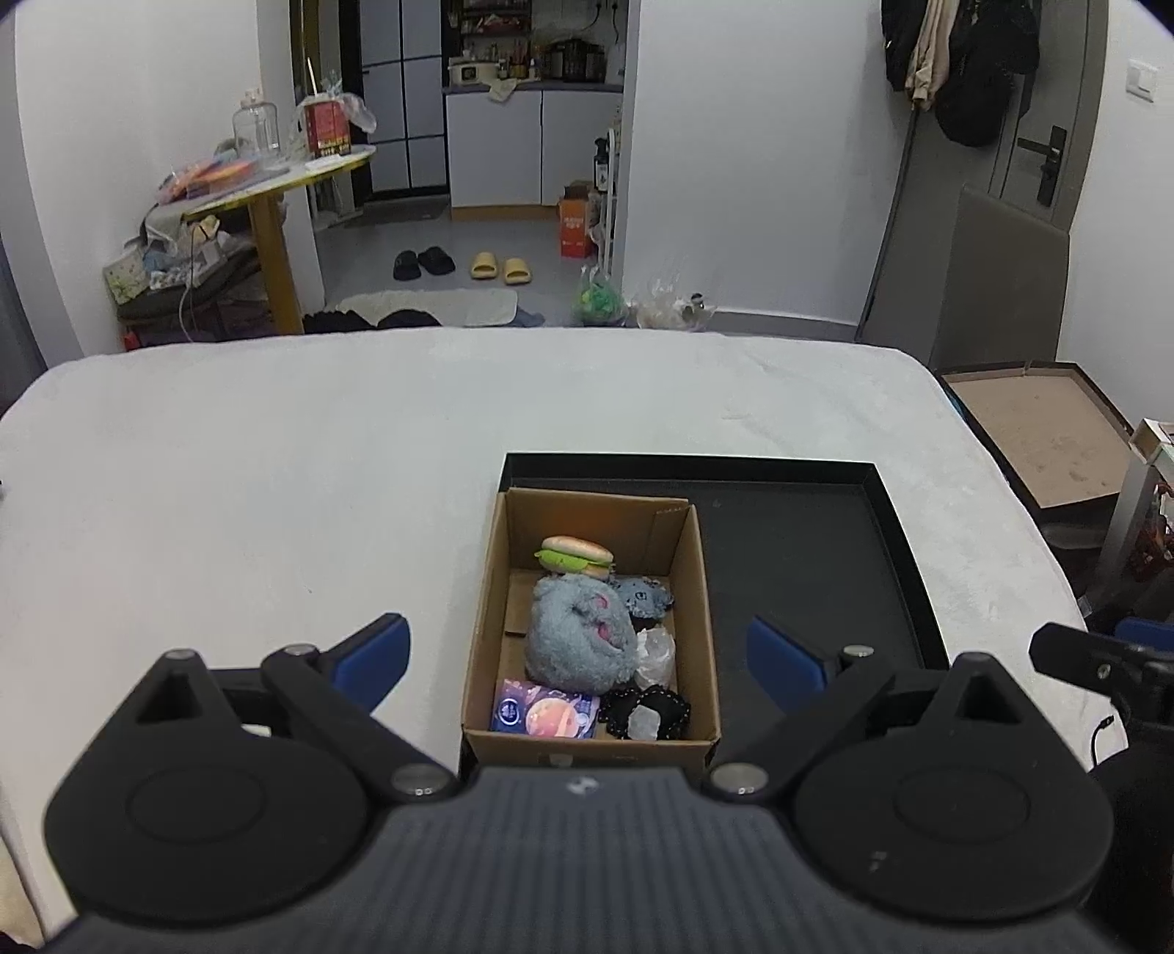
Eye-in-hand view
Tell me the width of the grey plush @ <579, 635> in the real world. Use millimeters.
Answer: 76
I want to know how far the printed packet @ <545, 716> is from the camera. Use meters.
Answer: 0.358
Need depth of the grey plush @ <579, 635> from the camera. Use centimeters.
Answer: 36.4
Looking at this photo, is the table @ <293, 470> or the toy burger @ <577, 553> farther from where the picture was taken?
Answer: table
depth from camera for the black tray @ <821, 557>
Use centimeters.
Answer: 50.6
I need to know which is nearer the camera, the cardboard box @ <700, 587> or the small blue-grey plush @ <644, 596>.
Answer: cardboard box
